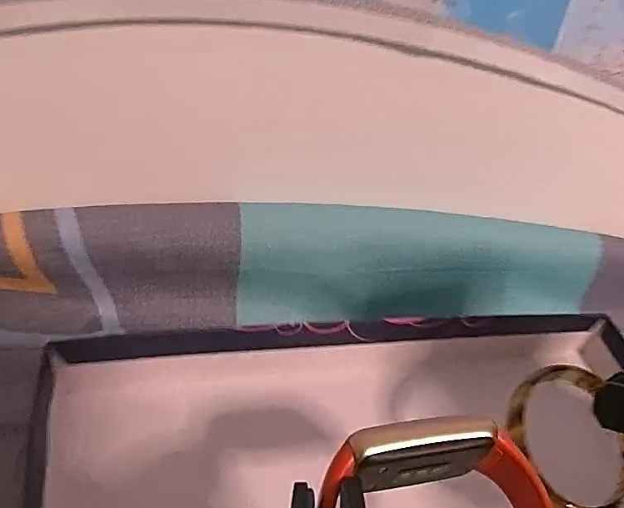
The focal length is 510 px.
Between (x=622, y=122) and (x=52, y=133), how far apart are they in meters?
0.336

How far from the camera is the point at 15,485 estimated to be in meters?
0.159

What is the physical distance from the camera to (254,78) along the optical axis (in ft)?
0.771

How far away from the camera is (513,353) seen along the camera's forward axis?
0.261 meters

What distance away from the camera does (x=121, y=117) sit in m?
0.228

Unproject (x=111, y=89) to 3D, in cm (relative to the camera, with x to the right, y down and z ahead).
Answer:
(-9.2, -8.0, 21.9)

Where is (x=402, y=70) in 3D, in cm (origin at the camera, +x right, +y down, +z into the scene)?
(4.5, -9.5, 24.8)

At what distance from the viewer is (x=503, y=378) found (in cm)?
25.1

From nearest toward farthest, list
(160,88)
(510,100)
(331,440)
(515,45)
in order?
1. (331,440)
2. (160,88)
3. (515,45)
4. (510,100)

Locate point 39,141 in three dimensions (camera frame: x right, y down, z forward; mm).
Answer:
(-131, -61, 222)

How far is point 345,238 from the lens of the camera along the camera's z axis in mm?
276

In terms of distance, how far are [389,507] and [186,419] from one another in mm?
91

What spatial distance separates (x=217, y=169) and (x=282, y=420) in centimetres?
12.9

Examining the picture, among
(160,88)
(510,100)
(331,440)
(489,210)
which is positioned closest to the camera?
(331,440)

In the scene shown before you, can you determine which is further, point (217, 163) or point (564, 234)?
point (564, 234)

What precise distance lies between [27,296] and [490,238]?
0.268 meters

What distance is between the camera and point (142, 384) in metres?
0.203

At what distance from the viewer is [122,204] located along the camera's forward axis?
252 mm

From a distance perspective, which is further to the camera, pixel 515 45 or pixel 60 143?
pixel 515 45

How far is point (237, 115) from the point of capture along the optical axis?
0.243 meters

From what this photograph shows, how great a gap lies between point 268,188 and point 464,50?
12.7 cm

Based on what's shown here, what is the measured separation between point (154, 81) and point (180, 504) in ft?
0.600

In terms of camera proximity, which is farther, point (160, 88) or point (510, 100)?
point (510, 100)
